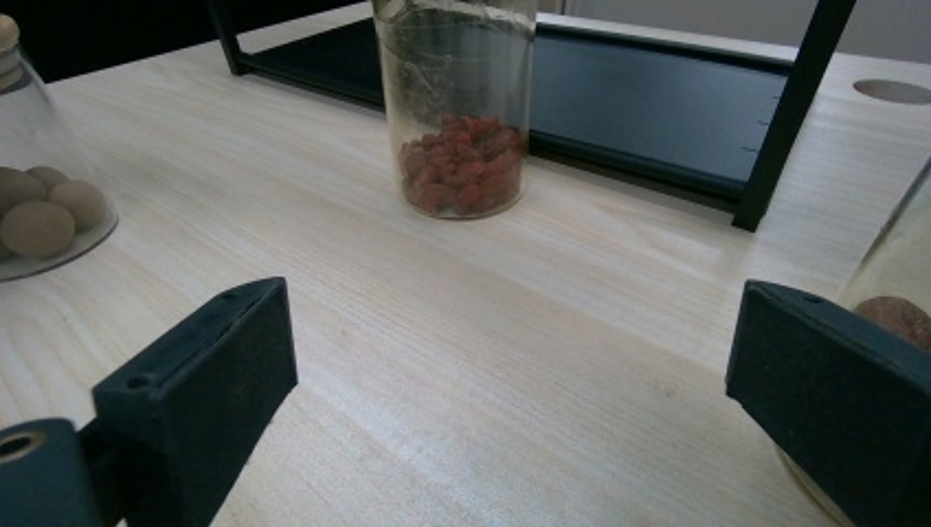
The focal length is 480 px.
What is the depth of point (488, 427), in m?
0.141
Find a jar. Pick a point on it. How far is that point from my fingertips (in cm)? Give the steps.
Where the fingertips would meet: at (502, 291), depth ≈ 11.2 cm
Jar: at (453, 45), depth ≈ 18.0 cm
Forward = object depth − fingertip depth = 18.0 − 11.2 = 6.8 cm
Right of the fingertips ≈ -1.3 cm
Down from the fingertips ≈ -8.9 cm
Total distance = √(forward² + right² + down²) = √(6.8² + (-1.3)² + (-8.9)²) = 11.3 cm
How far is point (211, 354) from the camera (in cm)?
6.5
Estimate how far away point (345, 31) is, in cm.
44.9
